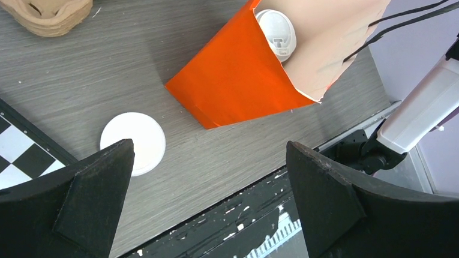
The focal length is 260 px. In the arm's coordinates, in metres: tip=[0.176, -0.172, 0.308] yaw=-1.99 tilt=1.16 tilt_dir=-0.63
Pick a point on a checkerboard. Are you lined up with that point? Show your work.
Checkerboard: at (4, 159)
Spot straight below the gripper: (130, 166)
Offset right in the image: about -0.159 m
Offset up in the image: about 0.005 m
Image right, in the arm's axes = (cos(yaw), sin(yaw)) = (cos(-1.99), sin(-1.99)) = (-0.407, -0.913)
Image up, in the arm's axes = (-sin(yaw), cos(yaw)) = (0.913, -0.407)
Move = offset right * image right + offset up * image up = -0.159 * (-0.407, -0.913) + 0.005 * (0.913, -0.407) = (0.069, 0.143) m
Goal = tip + move = (0.176, -0.172) + (0.069, 0.143) = (0.245, -0.029) m
Distance to move = sqrt(0.069^2 + 0.143^2) = 0.159 m
Lined up (within 0.02 m)? 0.159 >= 0.02, so no
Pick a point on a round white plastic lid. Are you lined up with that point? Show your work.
Round white plastic lid: at (133, 125)
Spot straight below the gripper: (130, 166)
Offset right in the image: about -0.006 m
Offset up in the image: about 0.056 m
Image right, in the arm's axes = (cos(yaw), sin(yaw)) = (cos(-1.99), sin(-1.99)) = (-0.407, -0.913)
Image up, in the arm's axes = (-sin(yaw), cos(yaw)) = (0.913, -0.407)
Move = offset right * image right + offset up * image up = -0.006 * (-0.407, -0.913) + 0.056 * (0.913, -0.407) = (0.054, -0.017) m
Goal = tip + move = (0.176, -0.172) + (0.054, -0.017) = (0.230, -0.189) m
Distance to move = sqrt(0.054^2 + (-0.017)^2) = 0.057 m
Lined up (within 0.02 m)? 0.057 >= 0.02, so no
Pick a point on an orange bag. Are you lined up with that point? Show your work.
Orange bag: at (233, 86)
Spot straight below the gripper: (130, 166)
Offset right in the image: about 0.088 m
Offset up in the image: about 0.090 m
Image right, in the arm's axes = (cos(yaw), sin(yaw)) = (cos(-1.99), sin(-1.99)) = (-0.407, -0.913)
Image up, in the arm's axes = (-sin(yaw), cos(yaw)) = (0.913, -0.407)
Move = offset right * image right + offset up * image up = 0.088 * (-0.407, -0.913) + 0.090 * (0.913, -0.407) = (0.046, -0.117) m
Goal = tip + move = (0.176, -0.172) + (0.046, -0.117) = (0.222, -0.289) m
Distance to move = sqrt(0.046^2 + (-0.117)^2) = 0.126 m
Lined up (within 0.02 m)? 0.126 >= 0.02, so no
